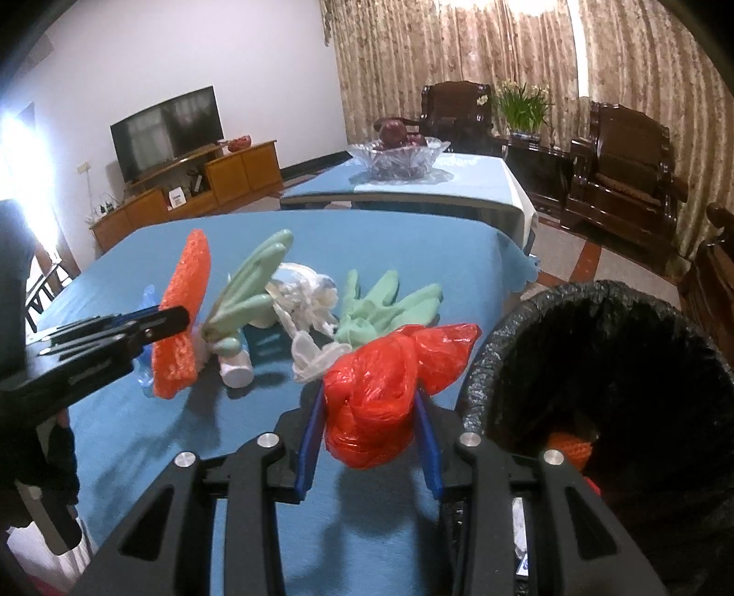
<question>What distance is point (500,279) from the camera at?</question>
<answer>12.3 inches</answer>
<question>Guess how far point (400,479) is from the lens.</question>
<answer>5.6 inches</answer>
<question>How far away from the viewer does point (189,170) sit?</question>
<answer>89.2 inches</answer>
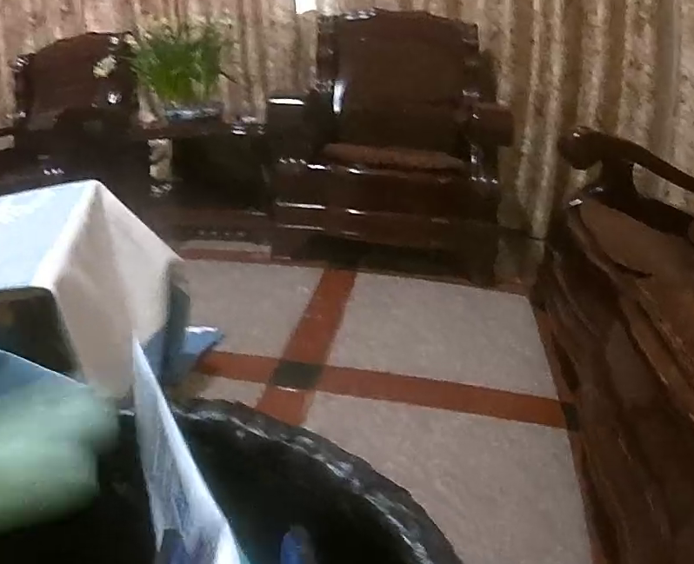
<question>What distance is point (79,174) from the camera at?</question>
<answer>81.2 inches</answer>
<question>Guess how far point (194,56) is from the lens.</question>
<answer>75.9 inches</answer>
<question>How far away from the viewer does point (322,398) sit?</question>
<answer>46.2 inches</answer>
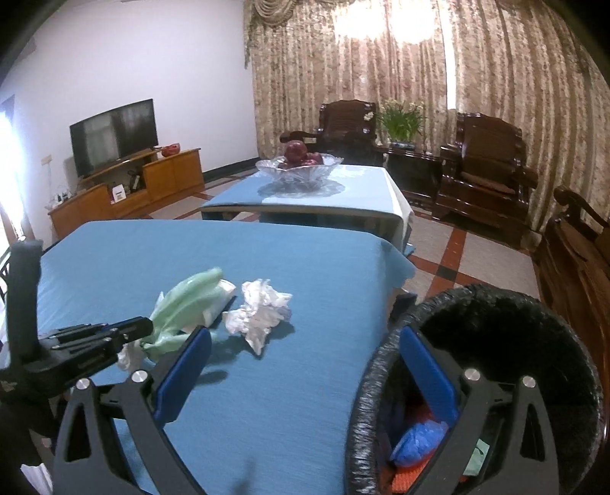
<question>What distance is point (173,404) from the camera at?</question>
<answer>2.5 inches</answer>
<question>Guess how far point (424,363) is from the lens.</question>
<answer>3.1 inches</answer>
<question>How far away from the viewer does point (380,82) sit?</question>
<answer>77.2 inches</answer>
